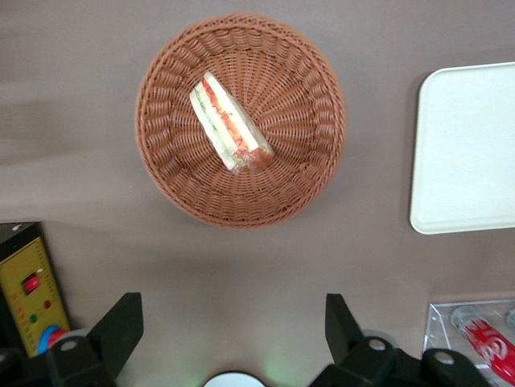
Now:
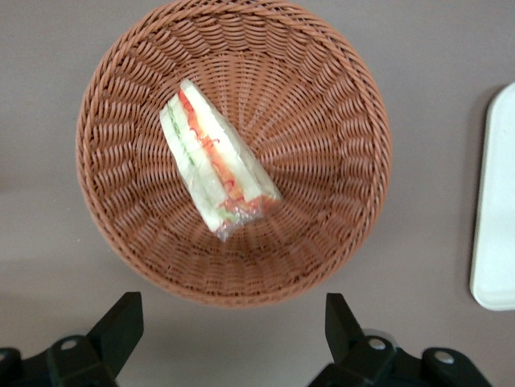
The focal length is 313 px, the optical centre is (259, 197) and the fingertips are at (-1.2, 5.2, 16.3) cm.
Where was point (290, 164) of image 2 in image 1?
[280, 129]
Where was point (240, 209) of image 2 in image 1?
[246, 155]
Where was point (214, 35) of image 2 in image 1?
[226, 40]
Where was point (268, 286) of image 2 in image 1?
[265, 214]
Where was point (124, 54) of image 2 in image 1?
[168, 56]
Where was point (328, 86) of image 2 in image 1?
[305, 75]
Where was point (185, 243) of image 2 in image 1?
[206, 187]
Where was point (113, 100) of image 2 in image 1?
[158, 86]
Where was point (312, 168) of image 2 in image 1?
[295, 132]
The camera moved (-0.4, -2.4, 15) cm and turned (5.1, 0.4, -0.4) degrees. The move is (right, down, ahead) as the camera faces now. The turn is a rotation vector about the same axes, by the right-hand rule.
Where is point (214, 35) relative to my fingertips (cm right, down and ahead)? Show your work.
Match in image 1: (226, 40)
Lens distortion: small
With the camera's turn undone = (226, 40) rotated by (-5.1, -0.4, 0.4) degrees = (226, 73)
Disparity in y = 73 − 35 = 38 px
Pixels from centre = 73 − 197 = -124 px
Depth = (focal length × move down − pixels from centre × move ahead) / disparity = (313 × (-2.4) − (-124) × 15) / 38 = (-751.2 − (-1860)) / 38 = 1108.8 / 38 = 29.2 cm
Right of the camera ≈ -4.3 cm
Down from the camera ≈ -15.3 cm
From the fingertips = (right, down, depth) − fingertips = (-4.3, -15.3, 29.2) − (-1.2, 5.2, 16.3) = (-3.1, -20.5, 12.9) cm
Would the fingertips close on that exact spot? no
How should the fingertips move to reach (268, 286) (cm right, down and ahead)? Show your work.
Match in image 1: (265, 214)
Lens distortion: small
With the camera's turn undone = (265, 214) rotated by (-5.1, -0.4, 0.4) degrees = (263, 242)
Disparity in y = 242 − 286 = -44 px
Pixels from centre = 242 − 197 = 45 px
Depth = (focal length × move down − pixels from centre × move ahead) / disparity = (313 × (-2.4) − 45 × 15) / (-44) = (-751.2 − 675) / (-44) = -1426.2 / (-44) = 32.4 cm
Right of the camera = (x − centre x) × depth / focal length = (268 − 259) × 32.4 / 313 = 0.9 cm
Down from the camera = (y − centre y) × depth / focal length = (286 − 197) × 32.4 / 313 = 9.2 cm
From the fingertips = (right, down, depth) − fingertips = (0.9, 9.2, 32.4) − (-1.2, 5.2, 16.3) = (2.1, 4.0, 16.1) cm
Would the fingertips close on that exact spot? no
